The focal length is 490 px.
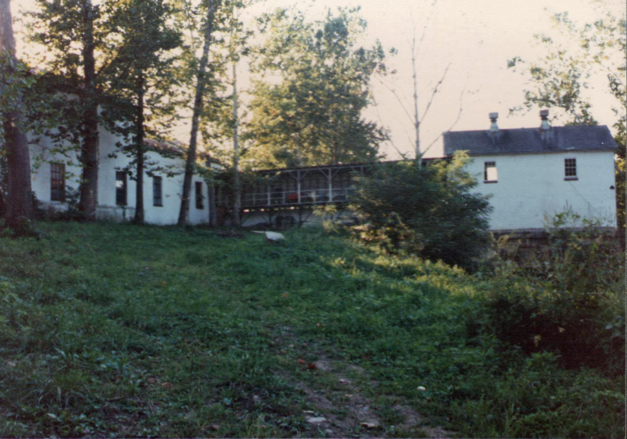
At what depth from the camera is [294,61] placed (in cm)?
714

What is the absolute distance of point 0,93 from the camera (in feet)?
19.2

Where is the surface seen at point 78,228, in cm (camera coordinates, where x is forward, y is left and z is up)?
(1253, 602, -23)

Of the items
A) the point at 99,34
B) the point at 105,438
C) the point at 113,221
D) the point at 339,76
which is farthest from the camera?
the point at 113,221

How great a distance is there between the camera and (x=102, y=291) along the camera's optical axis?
21.1ft

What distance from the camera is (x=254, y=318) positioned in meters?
6.36

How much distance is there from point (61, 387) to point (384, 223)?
8.66m

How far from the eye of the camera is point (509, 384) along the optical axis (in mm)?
4012

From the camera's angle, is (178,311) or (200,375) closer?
(200,375)

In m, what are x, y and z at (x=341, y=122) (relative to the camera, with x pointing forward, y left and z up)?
(7.46, -0.42, 1.47)

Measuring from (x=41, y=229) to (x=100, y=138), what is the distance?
7.47 metres

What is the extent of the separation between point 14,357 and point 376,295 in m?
5.12

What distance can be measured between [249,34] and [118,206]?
44.8ft

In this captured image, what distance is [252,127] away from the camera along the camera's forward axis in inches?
388

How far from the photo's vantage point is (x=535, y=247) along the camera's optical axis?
645cm

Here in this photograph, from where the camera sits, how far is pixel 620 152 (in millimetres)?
4879

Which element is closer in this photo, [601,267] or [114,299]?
[601,267]

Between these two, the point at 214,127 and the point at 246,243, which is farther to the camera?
the point at 214,127

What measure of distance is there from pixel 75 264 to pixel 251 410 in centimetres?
571

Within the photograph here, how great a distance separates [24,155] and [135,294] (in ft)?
16.2

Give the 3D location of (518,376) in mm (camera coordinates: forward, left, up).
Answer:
(4211, -1765, -1355)

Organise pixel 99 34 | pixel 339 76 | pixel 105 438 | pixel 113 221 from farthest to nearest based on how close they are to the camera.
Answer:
pixel 113 221 → pixel 99 34 → pixel 339 76 → pixel 105 438

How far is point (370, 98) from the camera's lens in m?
6.73
